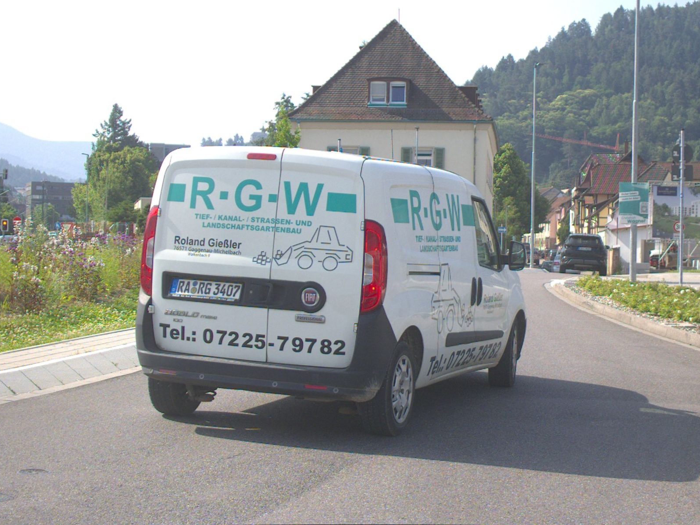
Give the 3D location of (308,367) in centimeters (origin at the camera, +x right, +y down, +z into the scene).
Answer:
(-25, 63, 911)

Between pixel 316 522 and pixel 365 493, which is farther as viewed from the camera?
pixel 365 493

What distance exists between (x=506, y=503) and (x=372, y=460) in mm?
1275

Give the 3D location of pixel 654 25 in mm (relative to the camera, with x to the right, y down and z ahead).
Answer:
(6132, -4745, 30166)

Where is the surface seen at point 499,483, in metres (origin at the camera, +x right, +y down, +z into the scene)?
(0.85, 1.25, 8.53)

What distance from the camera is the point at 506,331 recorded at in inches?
461

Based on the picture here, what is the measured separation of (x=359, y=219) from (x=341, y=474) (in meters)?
1.52

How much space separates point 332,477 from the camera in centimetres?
850

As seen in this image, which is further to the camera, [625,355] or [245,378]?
[625,355]

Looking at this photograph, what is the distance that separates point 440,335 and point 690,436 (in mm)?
1918

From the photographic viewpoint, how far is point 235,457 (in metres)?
8.99

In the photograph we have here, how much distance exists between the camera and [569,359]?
15.6 m

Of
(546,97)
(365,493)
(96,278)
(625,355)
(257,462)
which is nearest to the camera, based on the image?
(365,493)

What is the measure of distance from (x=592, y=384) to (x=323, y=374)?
4.81 meters

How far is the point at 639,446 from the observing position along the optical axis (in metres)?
9.92

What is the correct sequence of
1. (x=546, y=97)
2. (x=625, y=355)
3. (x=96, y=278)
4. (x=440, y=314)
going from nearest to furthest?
1. (x=440, y=314)
2. (x=625, y=355)
3. (x=96, y=278)
4. (x=546, y=97)

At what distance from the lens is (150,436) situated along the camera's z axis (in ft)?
31.6

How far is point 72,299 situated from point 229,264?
9.90 meters

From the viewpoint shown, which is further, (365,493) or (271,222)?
(271,222)

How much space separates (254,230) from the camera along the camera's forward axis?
9198 millimetres

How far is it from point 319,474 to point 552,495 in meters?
1.42

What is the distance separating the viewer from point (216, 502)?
7815 millimetres

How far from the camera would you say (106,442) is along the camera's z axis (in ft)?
31.0
